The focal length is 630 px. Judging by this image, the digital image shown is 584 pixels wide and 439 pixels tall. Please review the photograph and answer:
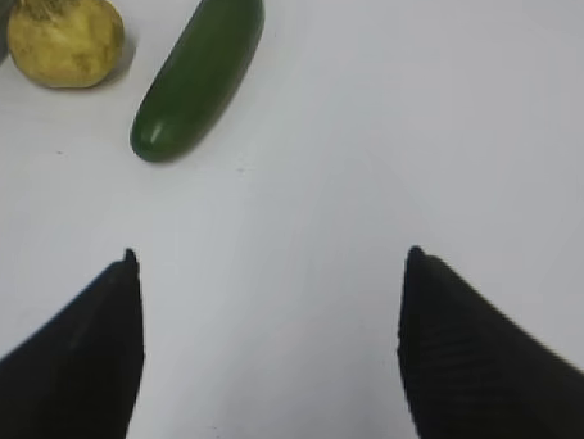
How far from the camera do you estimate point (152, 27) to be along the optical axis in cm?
45.8

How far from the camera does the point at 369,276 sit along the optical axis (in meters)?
0.364

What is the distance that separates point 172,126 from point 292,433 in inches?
7.22

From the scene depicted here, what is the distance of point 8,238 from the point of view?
14.36 inches

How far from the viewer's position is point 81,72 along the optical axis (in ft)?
1.288

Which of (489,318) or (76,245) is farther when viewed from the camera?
(76,245)

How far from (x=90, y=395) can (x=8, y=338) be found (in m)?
0.276

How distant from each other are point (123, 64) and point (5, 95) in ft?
0.264

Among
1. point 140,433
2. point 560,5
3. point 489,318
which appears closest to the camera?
point 489,318

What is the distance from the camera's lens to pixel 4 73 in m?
0.425

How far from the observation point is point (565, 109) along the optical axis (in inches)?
17.07

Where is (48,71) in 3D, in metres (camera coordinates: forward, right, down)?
(0.389, -0.153, -0.093)

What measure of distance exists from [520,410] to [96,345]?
56 mm

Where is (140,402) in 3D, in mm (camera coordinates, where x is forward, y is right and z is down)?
(322, -76, 91)

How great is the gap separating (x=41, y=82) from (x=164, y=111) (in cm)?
9.4

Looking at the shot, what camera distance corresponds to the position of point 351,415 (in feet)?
1.067

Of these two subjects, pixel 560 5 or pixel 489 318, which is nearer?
pixel 489 318

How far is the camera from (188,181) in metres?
0.392

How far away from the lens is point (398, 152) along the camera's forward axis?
0.410 meters

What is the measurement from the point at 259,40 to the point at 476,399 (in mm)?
406

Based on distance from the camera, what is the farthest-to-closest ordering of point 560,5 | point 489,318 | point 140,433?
point 560,5 > point 140,433 > point 489,318

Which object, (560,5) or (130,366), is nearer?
(130,366)

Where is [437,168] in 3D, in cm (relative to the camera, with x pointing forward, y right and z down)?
(40.5, 9.3, -3.3)
